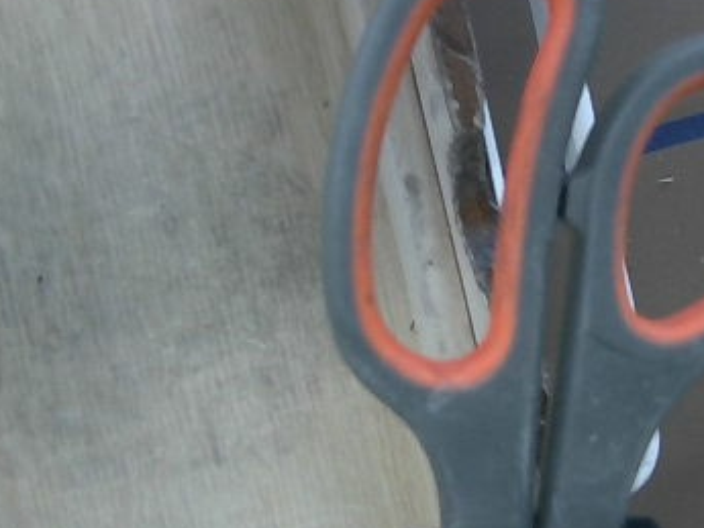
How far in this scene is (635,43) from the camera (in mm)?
370

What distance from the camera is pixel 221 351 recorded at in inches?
11.06

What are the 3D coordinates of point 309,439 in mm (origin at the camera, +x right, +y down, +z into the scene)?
(-12, 52, 284)

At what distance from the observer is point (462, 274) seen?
0.24 metres

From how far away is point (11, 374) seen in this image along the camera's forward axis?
0.906 feet

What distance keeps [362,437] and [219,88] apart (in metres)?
0.11

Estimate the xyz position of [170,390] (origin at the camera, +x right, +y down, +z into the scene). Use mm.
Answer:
(-52, 36, 280)

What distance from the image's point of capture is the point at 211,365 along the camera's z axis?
28.1 cm

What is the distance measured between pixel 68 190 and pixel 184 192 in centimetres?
3.2

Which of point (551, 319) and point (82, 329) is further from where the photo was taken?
point (82, 329)

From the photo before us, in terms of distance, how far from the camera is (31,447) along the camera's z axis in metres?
0.28

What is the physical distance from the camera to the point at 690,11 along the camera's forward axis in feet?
1.20

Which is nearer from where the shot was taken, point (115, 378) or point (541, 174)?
point (541, 174)

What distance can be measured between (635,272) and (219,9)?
0.20 metres

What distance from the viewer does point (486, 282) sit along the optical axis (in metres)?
0.23

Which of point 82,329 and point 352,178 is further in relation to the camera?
point 82,329

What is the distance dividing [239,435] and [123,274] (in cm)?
5.7

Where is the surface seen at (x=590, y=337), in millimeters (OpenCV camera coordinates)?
(35, 11, 136)

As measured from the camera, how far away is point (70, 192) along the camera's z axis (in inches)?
10.83

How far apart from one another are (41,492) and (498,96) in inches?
8.59

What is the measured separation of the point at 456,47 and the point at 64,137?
12.0cm
